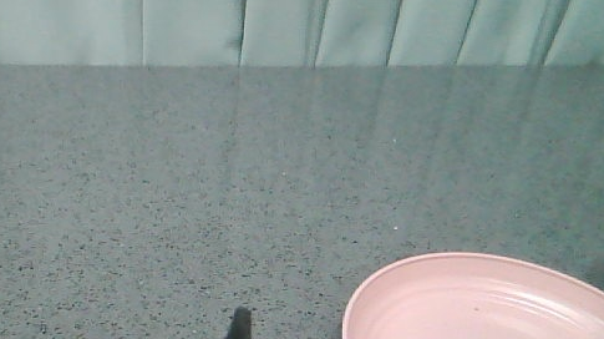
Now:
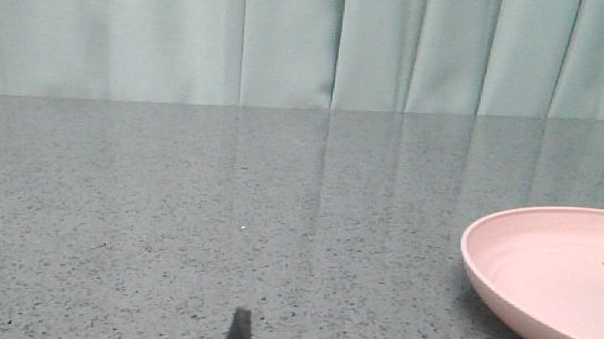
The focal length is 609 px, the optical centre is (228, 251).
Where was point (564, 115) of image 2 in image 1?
[473, 61]
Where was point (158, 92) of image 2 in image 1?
[53, 53]
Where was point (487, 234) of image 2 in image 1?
[372, 295]
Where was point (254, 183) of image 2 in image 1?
[156, 206]
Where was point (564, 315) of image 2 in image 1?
out of view
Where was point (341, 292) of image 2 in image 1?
out of view
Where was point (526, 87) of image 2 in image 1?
[436, 35]
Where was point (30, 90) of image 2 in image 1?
out of view
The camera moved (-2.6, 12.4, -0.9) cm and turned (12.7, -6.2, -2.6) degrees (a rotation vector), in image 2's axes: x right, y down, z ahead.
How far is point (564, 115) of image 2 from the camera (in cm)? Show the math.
In image 1: (473, 61)
Lens distortion: small
With the camera's turn undone = (473, 61) rotated by (-12.7, 6.2, 2.6) degrees = (547, 209)
Parallax in y = 209 - 115 = 94 px
Pixels from centre = 209 - 251 = -42 px
Depth = (focal length * move down - pixels from centre * move ahead) / parallax = (609 * 12.4 - (-42) * (-0.9)) / 94 = (7551.6 - 37.8) / 94 = 7513.8 / 94 = 79.9 cm
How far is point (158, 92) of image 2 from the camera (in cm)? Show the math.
In image 1: (53, 53)
Lens distortion: small
With the camera's turn undone = (53, 53) rotated by (-12.7, 6.2, 2.6) degrees = (134, 192)
Parallax in y = 192 - 92 = 100 px
Pixels from centre = 192 - 251 = -59 px
Depth = (focal length * move down - pixels from centre * move ahead) / parallax = (609 * 12.4 - (-59) * (-0.9)) / 100 = (7551.6 - 53.1) / 100 = 7498.5 / 100 = 75.0 cm
